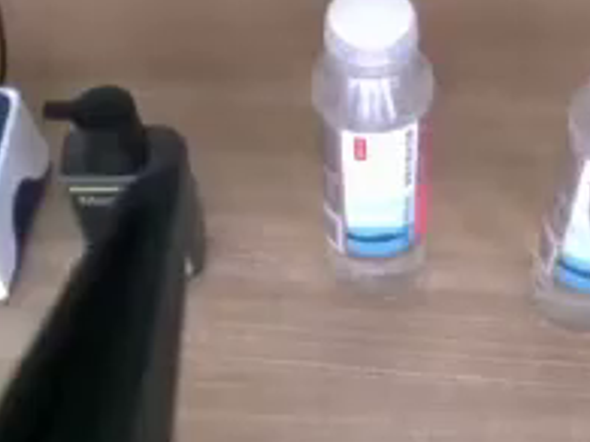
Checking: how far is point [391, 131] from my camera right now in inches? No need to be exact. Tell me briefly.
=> Maybe 18 inches.
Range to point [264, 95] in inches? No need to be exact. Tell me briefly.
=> Somewhere near 27 inches.
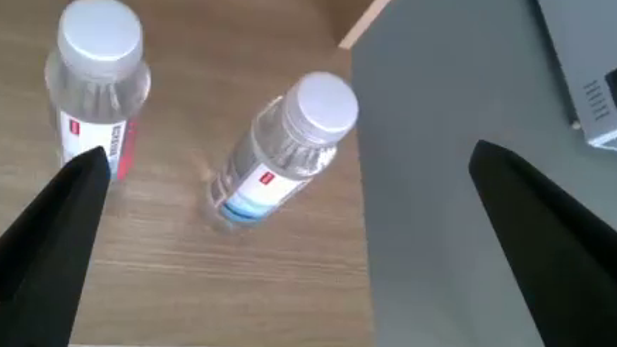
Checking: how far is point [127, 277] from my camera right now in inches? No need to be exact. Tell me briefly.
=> Maybe 15 inches.
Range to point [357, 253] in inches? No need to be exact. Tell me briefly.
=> Somewhere near 19 inches.
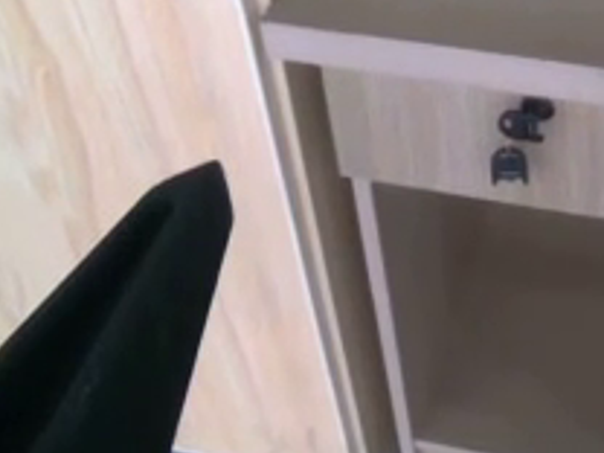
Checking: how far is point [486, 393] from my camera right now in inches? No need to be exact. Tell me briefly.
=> Maybe 40 inches.
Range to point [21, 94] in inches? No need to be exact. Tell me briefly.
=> Somewhere near 28 inches.
